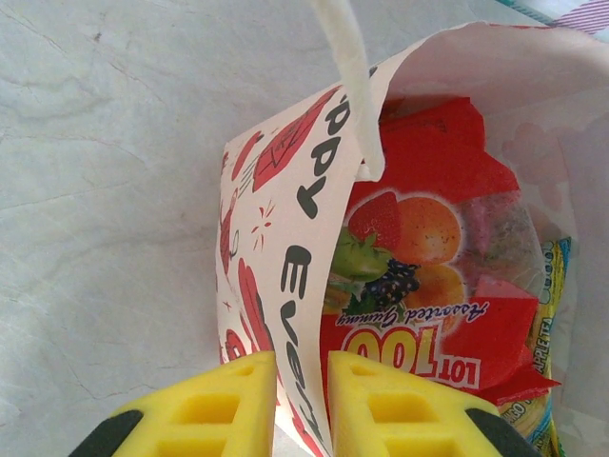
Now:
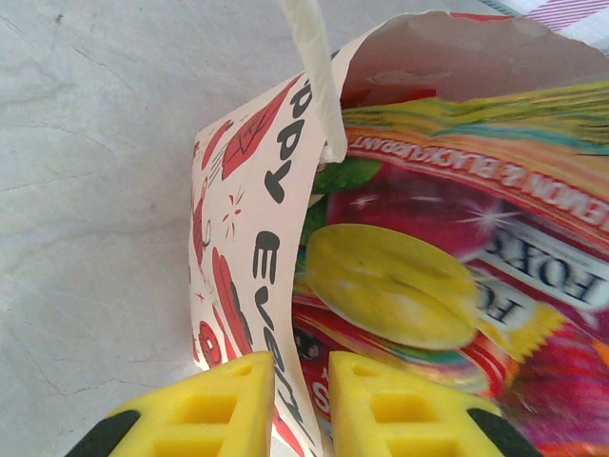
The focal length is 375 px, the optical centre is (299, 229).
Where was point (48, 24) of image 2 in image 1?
[87, 42]
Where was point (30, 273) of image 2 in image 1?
[67, 280]
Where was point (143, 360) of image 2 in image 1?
[171, 367]
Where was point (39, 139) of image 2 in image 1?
[77, 151]
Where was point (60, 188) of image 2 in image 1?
[95, 197]
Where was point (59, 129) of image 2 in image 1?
[95, 142]
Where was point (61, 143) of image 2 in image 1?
[97, 154]
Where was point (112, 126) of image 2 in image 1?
[145, 137]
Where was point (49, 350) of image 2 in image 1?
[82, 355]
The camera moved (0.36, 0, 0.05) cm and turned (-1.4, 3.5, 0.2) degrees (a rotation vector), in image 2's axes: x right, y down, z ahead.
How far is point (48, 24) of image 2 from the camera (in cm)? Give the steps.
In image 1: (87, 42)
Lens distortion: small
Corrected for the turn = (87, 42) rotated by (1.4, -3.5, -0.2) degrees = (52, 24)
Disparity in x = 52 − 48 = 4 px, too small to triangulate
Depth by eye ≈ 27.9 cm
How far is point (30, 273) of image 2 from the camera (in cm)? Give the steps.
In image 1: (67, 280)
Lens distortion: small
Corrected for the turn = (67, 280) rotated by (1.4, -3.5, -0.2) degrees = (35, 273)
Disparity in x = 35 − 30 = 5 px, too small to triangulate
Depth by eye ≈ 27.2 cm
